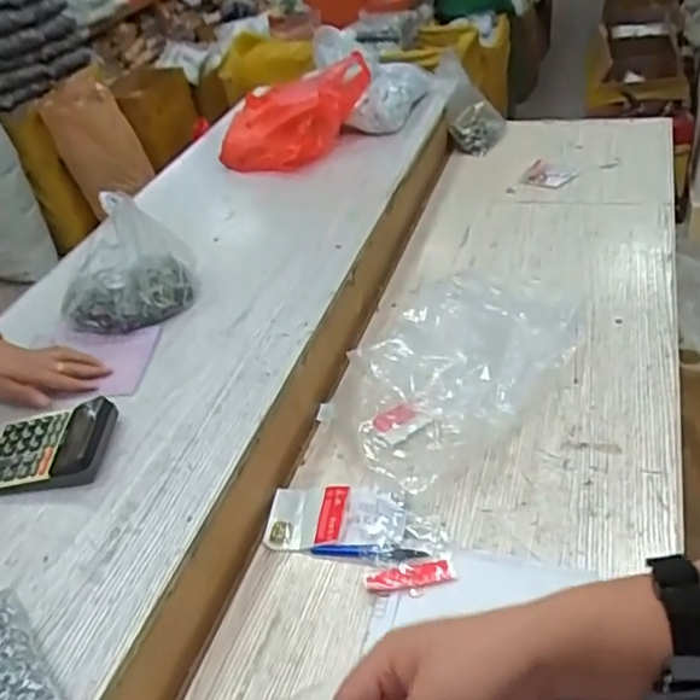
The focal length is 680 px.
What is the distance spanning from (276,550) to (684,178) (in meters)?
2.19

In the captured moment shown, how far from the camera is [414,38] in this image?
2480 mm

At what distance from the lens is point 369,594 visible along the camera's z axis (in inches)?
26.83

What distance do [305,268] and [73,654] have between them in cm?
58.7

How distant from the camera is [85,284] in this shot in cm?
96.7

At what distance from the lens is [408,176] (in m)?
1.17

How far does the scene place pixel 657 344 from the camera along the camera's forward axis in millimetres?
893

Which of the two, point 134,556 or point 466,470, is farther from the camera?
point 466,470

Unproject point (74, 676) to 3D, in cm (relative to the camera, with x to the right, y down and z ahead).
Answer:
(-23.1, 27.3, 56.9)

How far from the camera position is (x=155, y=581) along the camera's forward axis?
63.7 cm

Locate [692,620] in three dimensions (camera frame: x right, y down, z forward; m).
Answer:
(0.176, 0.139, 0.349)

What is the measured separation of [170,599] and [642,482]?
1.643 feet

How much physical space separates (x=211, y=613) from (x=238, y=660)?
0.172 feet

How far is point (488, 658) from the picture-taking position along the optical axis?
367 millimetres

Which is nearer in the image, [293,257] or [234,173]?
[293,257]

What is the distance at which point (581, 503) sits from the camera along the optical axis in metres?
0.73

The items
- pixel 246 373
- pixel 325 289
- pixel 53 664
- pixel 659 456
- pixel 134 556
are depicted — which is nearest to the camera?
pixel 53 664

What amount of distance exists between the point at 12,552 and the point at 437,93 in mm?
1230

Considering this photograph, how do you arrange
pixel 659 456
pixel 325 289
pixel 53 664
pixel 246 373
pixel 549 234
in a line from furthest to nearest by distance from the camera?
pixel 549 234
pixel 325 289
pixel 246 373
pixel 659 456
pixel 53 664

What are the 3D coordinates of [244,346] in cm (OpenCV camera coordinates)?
(-13.8, -0.4, 88.9)

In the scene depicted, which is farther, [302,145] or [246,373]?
[302,145]

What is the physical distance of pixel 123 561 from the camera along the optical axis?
2.158 ft

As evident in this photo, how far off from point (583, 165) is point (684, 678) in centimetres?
111.7
